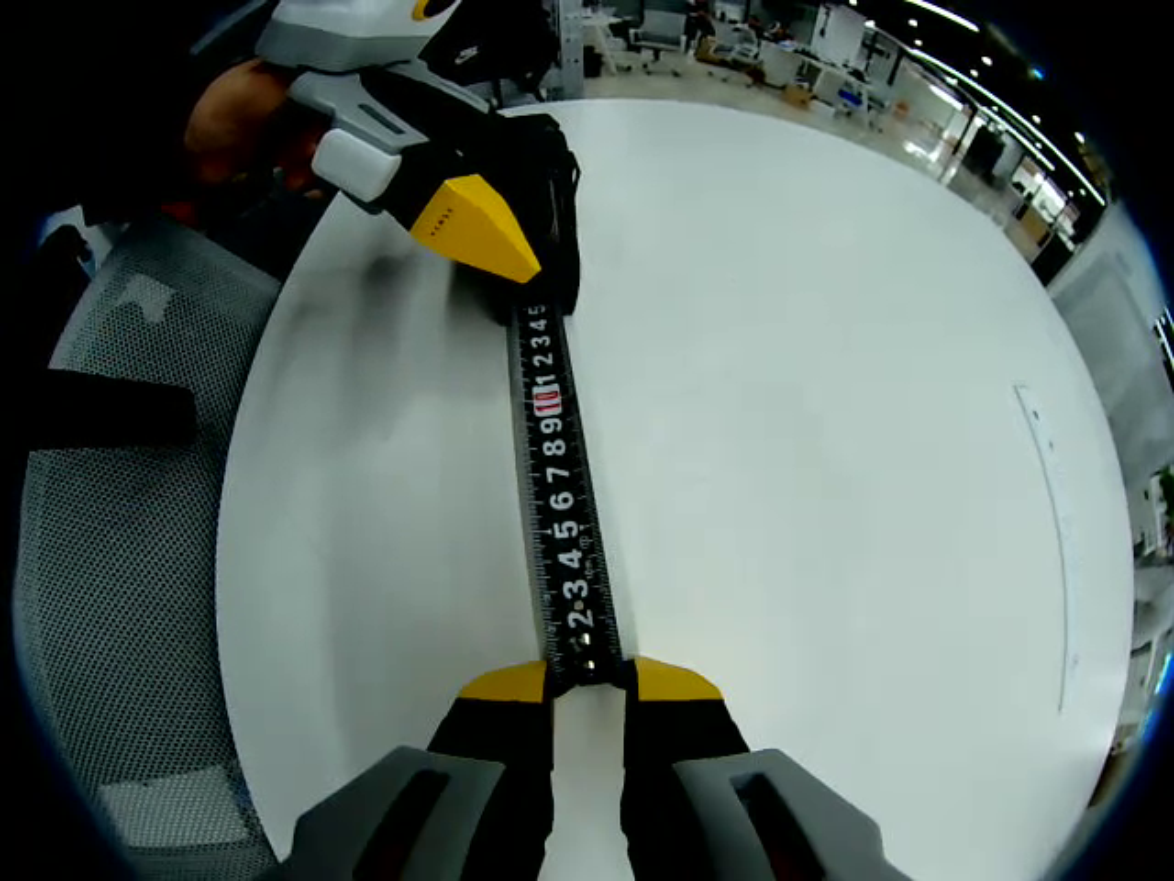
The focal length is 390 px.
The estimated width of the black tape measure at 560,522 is 0.023 m.
